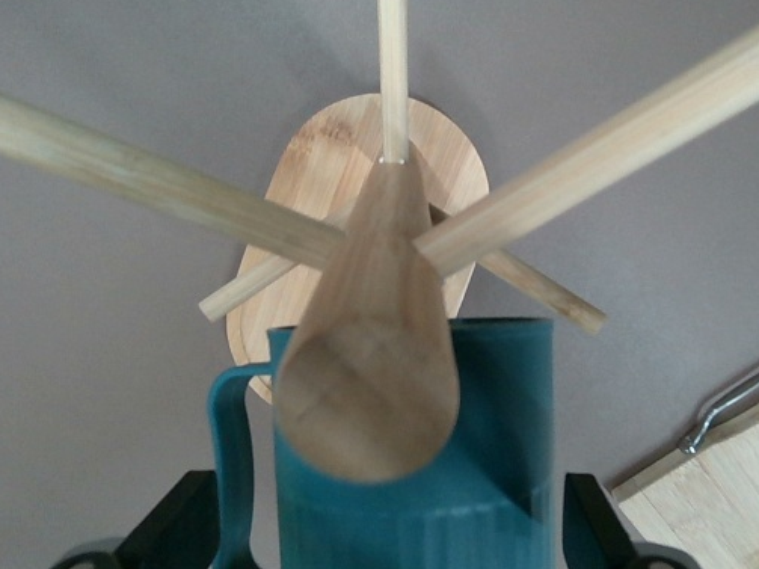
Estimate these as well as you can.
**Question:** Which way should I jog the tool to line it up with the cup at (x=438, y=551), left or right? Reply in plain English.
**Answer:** Right, I think.

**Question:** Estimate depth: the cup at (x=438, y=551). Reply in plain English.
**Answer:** I'd estimate 11.9 centimetres.

